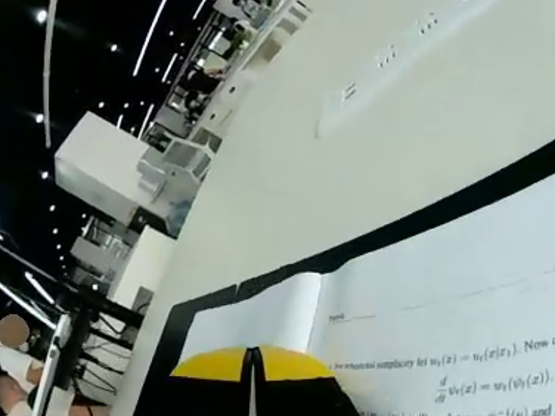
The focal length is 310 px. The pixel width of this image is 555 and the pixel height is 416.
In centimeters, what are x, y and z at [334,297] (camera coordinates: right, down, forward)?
(2.1, 3.2, 11.0)

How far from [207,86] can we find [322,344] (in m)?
5.212

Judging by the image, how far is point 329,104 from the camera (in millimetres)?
254

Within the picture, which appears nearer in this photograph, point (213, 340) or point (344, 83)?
point (213, 340)

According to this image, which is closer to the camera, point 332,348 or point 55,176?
point 332,348

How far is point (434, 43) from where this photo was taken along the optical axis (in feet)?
0.498

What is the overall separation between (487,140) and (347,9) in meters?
0.386

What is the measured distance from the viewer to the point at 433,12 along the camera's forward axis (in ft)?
0.550

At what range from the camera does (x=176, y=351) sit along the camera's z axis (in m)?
0.259

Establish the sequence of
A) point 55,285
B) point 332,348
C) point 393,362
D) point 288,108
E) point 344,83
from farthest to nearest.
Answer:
point 55,285 → point 288,108 → point 344,83 → point 332,348 → point 393,362

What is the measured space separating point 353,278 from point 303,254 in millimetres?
65

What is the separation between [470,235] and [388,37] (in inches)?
8.02

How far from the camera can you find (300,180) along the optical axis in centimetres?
22.7

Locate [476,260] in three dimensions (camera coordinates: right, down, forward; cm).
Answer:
(5.3, 1.3, 7.0)

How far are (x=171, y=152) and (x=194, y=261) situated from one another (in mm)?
3061

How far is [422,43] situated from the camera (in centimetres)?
16.5

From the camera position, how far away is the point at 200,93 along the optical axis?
4.813 m

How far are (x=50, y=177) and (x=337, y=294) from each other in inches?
204.98

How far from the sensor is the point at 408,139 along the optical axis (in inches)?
5.51

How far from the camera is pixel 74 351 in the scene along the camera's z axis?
0.416m

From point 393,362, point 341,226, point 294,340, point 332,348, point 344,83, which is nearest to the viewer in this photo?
point 393,362

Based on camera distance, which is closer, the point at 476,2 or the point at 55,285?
the point at 476,2

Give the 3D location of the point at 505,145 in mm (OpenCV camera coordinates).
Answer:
(81, -22, 86)
